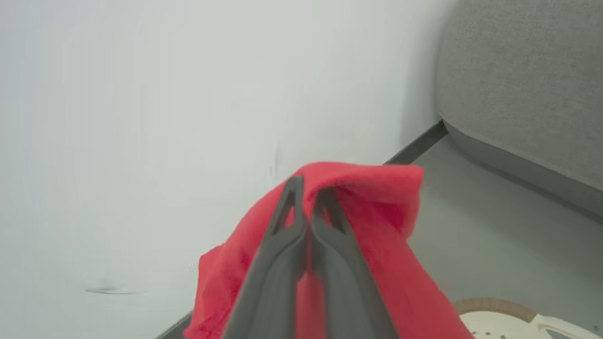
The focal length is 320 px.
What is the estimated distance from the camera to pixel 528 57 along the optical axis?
35.3 cm

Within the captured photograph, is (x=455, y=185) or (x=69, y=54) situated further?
(x=455, y=185)

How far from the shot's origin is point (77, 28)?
23.0cm

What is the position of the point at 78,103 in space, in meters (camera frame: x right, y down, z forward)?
(-0.184, -0.054, 0.258)

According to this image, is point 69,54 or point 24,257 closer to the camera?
point 69,54

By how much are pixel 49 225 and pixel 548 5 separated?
1.836ft

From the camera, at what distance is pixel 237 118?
35.2 cm

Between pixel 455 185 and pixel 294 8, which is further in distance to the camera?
pixel 455 185

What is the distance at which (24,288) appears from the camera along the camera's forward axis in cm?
31.7

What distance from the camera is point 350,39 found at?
0.38 m

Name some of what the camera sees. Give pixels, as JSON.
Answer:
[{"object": "cloth", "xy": [391, 253]}]

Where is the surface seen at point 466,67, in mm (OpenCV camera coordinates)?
(237, -145, 433)

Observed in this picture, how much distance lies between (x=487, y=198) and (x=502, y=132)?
4.88 inches

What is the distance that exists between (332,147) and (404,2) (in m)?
0.22

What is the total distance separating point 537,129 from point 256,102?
35.7cm

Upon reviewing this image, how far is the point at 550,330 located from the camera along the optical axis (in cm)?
25.2

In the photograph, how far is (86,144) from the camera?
0.28 m

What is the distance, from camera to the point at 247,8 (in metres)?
0.29
